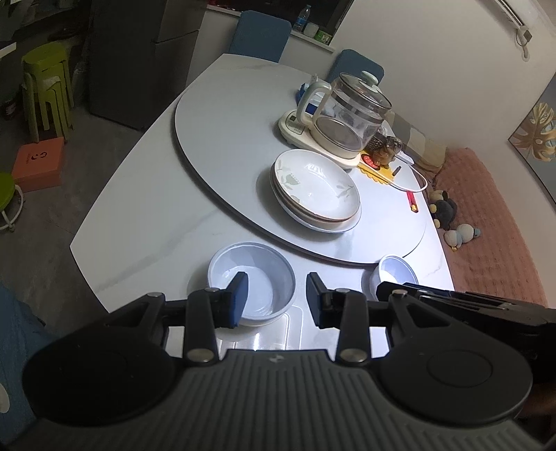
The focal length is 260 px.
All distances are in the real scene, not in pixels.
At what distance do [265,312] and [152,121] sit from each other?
173.5cm

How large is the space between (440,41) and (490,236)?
4.760 feet

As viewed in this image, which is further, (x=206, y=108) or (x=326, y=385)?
(x=206, y=108)

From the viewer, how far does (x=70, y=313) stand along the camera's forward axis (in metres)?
0.80

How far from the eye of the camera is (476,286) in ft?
4.02

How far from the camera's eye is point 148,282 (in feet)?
1.10

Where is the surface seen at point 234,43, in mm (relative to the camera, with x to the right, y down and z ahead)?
(-281, -1155, 1422)

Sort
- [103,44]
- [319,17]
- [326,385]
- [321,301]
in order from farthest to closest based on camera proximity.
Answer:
[319,17] > [103,44] > [321,301] > [326,385]

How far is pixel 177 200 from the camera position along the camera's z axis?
444mm

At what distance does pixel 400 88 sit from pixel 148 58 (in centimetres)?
177.6

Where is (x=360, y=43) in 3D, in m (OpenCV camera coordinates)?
(0.592, -1.252, 1.491)

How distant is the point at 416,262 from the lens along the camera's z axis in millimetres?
592

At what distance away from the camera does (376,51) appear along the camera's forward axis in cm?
150.9

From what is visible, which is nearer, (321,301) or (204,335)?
(204,335)

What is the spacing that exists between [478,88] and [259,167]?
214.8cm

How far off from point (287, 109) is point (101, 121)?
5.088ft

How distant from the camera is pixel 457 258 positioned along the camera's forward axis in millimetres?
1385

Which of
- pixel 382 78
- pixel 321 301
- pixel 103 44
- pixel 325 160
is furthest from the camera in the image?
pixel 382 78

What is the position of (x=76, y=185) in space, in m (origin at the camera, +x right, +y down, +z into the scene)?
(-1.143, -0.189, 1.156)

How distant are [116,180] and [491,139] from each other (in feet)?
8.39

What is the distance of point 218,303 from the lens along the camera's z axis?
0.337ft

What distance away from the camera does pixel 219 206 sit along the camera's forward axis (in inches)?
18.57

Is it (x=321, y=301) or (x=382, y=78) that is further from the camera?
(x=382, y=78)
